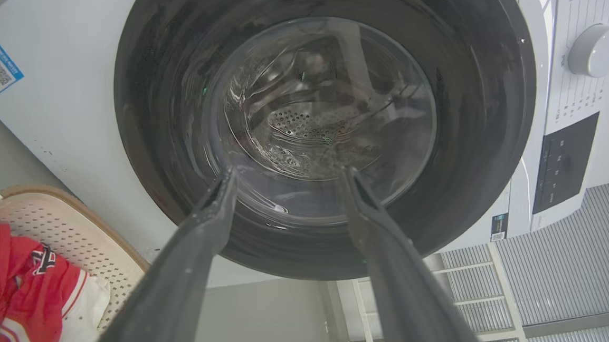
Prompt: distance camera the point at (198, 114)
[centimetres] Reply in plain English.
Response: Maybe 34.4 centimeters.

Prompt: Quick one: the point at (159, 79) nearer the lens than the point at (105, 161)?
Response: Yep

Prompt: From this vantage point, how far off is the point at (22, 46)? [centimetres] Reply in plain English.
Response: Depth: 31.1 centimeters.

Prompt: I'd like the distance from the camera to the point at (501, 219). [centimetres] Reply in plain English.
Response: Somewhere near 43.1 centimeters.

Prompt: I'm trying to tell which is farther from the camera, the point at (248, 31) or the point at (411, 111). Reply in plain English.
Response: It would be the point at (411, 111).

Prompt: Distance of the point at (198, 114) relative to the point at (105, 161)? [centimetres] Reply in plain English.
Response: About 21.9 centimeters apart.

